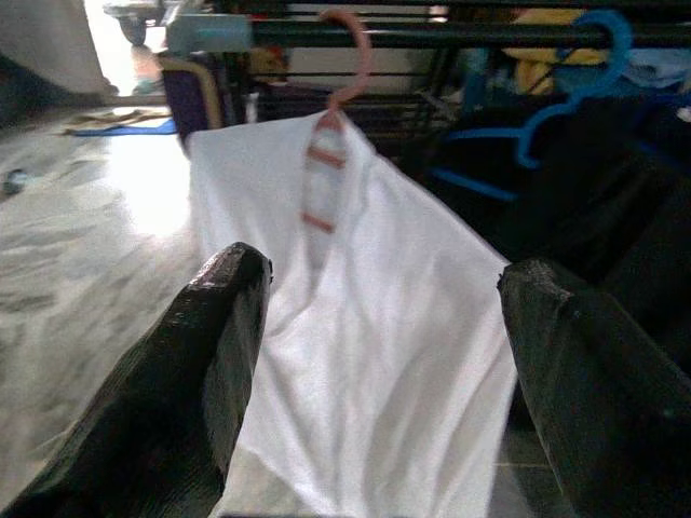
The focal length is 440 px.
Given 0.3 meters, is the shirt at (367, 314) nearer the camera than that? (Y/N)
N.
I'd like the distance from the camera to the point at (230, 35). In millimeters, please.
About 300 millimeters.
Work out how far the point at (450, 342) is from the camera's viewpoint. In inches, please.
About 15.7 inches.
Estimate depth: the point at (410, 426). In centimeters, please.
About 48.0 centimeters.
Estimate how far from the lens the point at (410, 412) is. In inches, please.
About 18.6 inches.
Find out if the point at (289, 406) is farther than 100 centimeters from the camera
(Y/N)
N.
